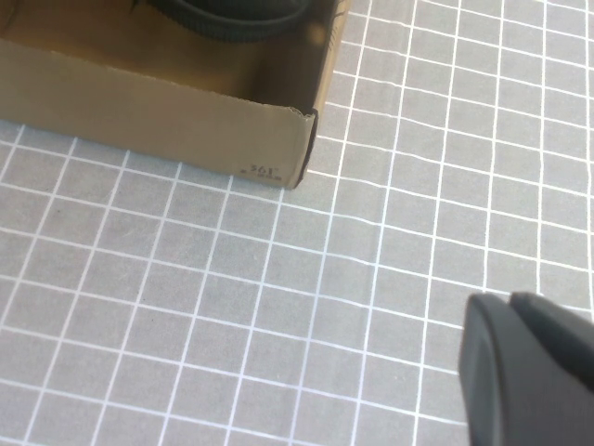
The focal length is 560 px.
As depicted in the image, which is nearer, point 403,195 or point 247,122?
point 247,122

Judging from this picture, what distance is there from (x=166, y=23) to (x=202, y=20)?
0.07 meters

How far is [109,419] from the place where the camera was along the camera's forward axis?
1.385 ft

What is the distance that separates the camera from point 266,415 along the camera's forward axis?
434 millimetres

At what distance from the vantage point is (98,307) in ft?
1.48

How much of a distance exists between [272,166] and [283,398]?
0.616 ft

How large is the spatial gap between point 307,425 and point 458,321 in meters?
0.15

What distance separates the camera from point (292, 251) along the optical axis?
1.595 feet

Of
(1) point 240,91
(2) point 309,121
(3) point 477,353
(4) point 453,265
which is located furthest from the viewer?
(1) point 240,91

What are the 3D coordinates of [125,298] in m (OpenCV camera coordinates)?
(-0.133, 0.056, 0.457)

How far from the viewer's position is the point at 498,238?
20.09 inches

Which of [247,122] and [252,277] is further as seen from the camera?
[252,277]

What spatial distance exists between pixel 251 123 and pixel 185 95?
51 mm

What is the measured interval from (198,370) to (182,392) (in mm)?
20

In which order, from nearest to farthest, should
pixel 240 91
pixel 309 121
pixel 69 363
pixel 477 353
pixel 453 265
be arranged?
pixel 477 353 → pixel 309 121 → pixel 69 363 → pixel 453 265 → pixel 240 91

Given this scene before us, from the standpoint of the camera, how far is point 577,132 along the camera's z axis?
1.847 feet

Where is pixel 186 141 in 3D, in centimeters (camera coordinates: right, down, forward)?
(-8.5, -7.3, 46.3)

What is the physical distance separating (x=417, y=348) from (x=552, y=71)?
33.8 cm

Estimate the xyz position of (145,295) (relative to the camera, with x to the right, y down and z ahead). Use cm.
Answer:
(-11.8, 5.5, 45.9)

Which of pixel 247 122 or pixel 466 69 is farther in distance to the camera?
pixel 466 69

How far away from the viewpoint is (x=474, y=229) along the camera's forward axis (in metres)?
0.51

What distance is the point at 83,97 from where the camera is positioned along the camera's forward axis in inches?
17.19

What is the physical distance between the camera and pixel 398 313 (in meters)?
0.47
